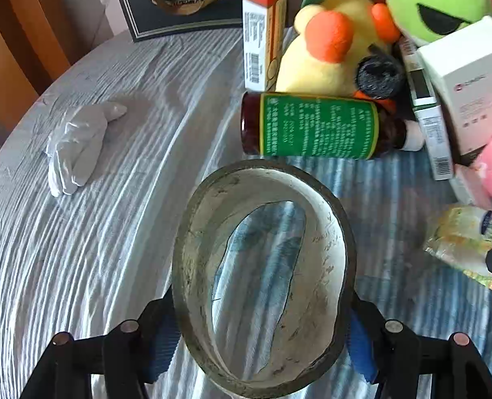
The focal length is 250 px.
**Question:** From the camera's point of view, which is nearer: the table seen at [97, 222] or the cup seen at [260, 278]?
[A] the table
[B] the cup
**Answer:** B

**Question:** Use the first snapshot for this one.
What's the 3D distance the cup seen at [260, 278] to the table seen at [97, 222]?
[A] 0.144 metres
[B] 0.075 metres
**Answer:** A

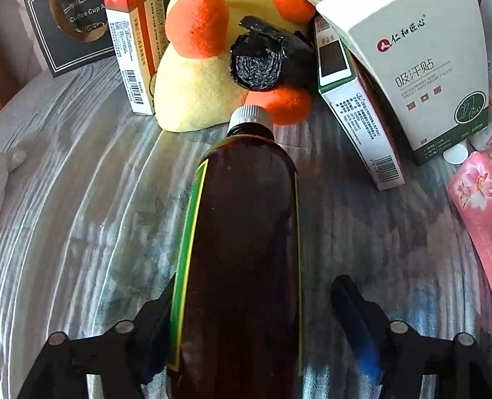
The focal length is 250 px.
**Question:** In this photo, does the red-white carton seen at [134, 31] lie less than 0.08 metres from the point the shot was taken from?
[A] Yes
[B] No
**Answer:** B

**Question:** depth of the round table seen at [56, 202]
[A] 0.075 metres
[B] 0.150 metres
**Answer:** B

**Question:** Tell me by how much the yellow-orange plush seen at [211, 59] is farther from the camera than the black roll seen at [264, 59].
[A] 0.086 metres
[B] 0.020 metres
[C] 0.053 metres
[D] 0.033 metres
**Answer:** B

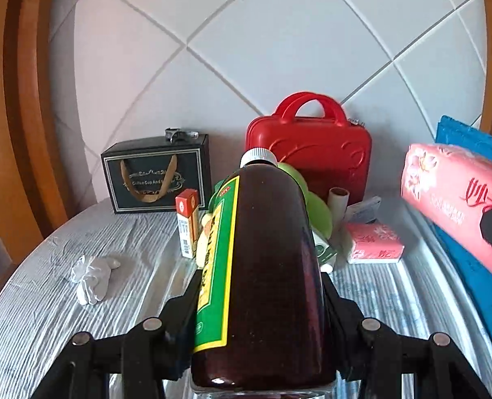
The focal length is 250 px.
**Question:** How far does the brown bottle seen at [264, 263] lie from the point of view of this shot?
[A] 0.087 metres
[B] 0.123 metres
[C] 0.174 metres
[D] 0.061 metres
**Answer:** A

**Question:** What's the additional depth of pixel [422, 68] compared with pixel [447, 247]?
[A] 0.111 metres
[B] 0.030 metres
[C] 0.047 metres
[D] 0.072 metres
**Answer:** A

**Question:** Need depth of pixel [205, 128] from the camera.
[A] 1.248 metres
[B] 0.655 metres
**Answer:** B

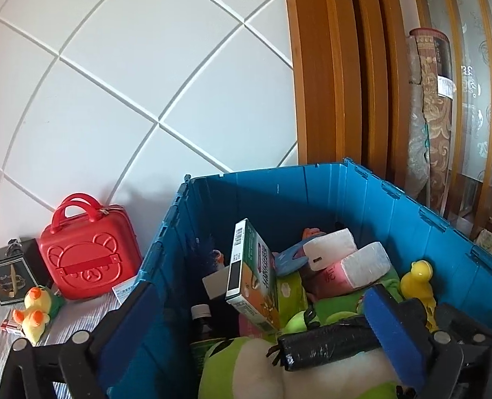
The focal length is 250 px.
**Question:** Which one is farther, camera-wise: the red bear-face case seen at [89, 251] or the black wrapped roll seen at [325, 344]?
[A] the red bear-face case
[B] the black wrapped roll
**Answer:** A

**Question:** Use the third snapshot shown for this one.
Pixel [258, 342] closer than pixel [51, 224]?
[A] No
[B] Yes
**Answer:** B

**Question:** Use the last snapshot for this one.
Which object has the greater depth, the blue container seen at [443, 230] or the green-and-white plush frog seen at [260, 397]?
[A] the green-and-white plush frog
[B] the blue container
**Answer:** B

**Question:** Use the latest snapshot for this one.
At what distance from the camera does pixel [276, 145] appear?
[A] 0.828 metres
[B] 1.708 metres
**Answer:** A

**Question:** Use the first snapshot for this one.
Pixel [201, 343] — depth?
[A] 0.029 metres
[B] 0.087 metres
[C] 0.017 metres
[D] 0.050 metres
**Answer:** B

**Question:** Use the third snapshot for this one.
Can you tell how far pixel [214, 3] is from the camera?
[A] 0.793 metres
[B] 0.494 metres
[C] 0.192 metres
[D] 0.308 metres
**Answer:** B

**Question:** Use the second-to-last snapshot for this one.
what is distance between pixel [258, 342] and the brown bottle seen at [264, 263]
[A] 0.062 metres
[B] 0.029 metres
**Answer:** B

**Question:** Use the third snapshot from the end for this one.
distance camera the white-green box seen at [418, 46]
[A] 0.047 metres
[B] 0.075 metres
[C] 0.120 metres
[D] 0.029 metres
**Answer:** B

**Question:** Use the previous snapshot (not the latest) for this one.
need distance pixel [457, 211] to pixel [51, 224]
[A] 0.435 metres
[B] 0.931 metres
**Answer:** B

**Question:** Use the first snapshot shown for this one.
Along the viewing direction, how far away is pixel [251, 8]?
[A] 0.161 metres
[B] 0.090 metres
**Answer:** A

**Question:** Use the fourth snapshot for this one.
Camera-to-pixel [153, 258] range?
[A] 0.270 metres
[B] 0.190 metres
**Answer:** A

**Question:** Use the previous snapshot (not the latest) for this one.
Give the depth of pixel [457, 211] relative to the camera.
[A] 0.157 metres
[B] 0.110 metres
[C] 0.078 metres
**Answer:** B

